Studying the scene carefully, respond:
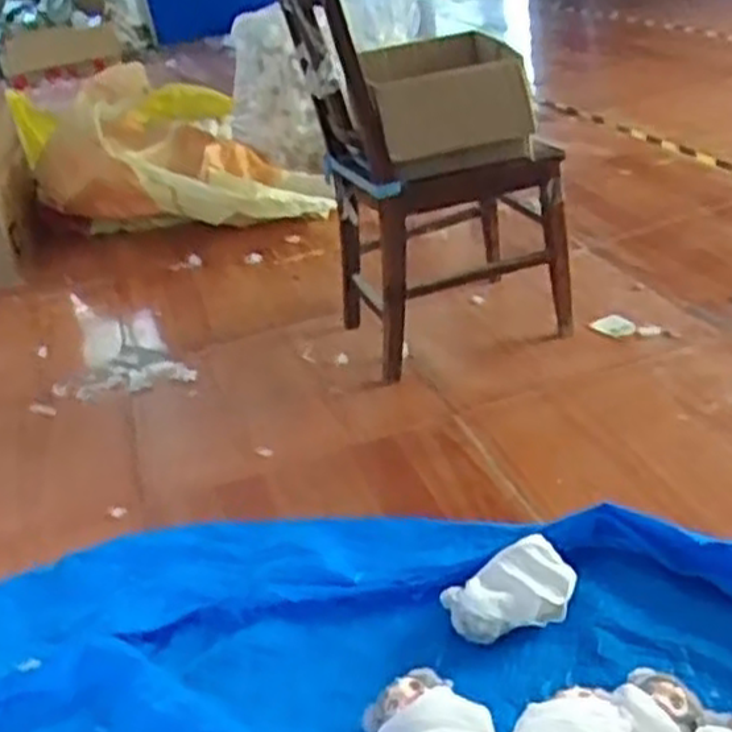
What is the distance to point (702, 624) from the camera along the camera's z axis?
1199mm

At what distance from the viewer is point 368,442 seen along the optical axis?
1.745m

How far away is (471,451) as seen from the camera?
5.367 ft

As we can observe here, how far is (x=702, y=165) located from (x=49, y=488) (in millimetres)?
1967

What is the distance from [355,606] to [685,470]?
586 mm

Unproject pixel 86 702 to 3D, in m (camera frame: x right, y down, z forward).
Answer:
(-0.361, 0.435, 1.239)

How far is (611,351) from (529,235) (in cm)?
36.2

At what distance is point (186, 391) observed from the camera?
1947mm

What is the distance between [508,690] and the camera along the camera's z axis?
1177 mm

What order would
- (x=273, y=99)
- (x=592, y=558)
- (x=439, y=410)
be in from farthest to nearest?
(x=273, y=99), (x=439, y=410), (x=592, y=558)

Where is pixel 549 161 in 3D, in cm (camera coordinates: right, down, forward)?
(34.8, -38.9, 175.7)

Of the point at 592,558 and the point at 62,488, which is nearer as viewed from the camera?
the point at 592,558

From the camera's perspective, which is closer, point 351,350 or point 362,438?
point 362,438

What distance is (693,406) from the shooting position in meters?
1.668

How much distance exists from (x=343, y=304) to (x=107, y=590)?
3.118ft

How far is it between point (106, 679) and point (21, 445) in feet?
2.553

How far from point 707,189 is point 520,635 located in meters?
1.628

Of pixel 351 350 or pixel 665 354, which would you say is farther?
pixel 351 350

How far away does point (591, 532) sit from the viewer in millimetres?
1342

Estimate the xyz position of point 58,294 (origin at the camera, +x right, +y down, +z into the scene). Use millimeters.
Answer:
(-874, -204, 2695)

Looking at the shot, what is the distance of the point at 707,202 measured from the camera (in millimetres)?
2386

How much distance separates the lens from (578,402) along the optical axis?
169.2 centimetres

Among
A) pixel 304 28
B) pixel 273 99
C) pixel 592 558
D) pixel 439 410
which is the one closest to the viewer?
pixel 592 558
